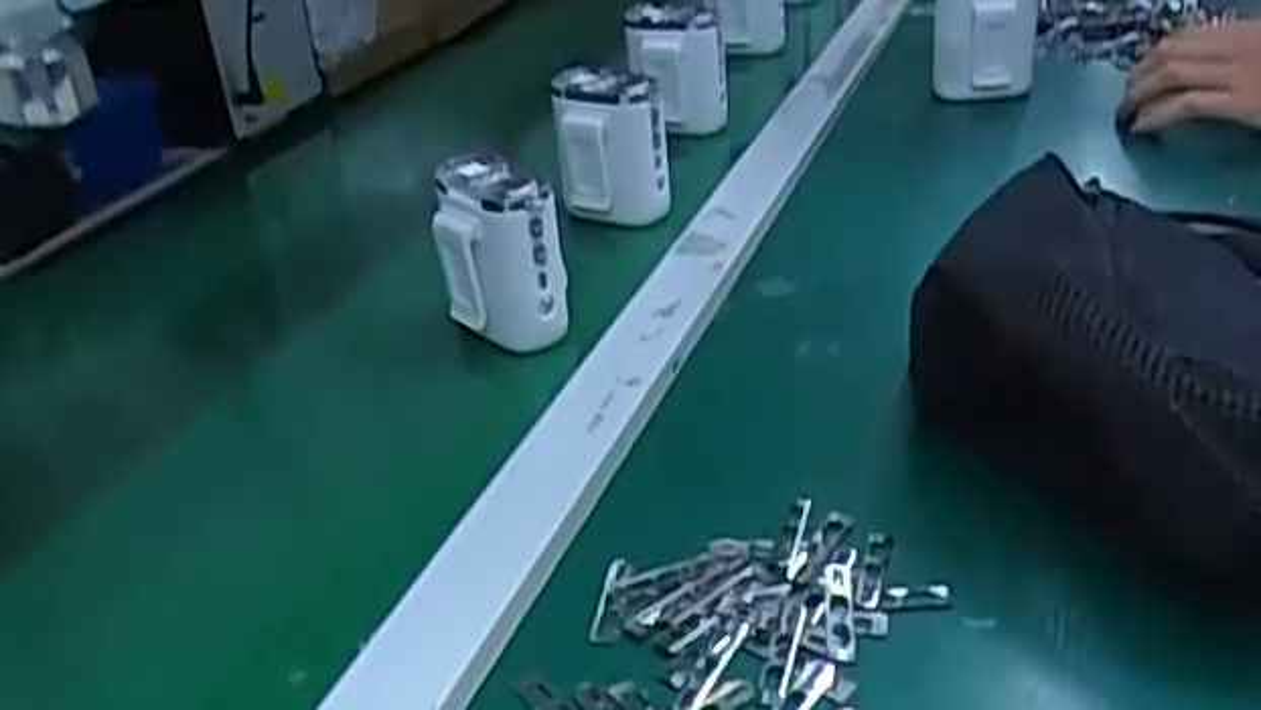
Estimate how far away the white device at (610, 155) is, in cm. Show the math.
Edge pixels: (603, 67), (621, 225)
Real size: about 9.5 cm
Size in pixels = sqrt((621 - 603)^2 + (225 - 67)^2) = 159 px
Focal length: about 1270 px
Distance from the camera = focal length * real size / size in pixels = 1270 * 9.5 / 159 = 75.9 cm
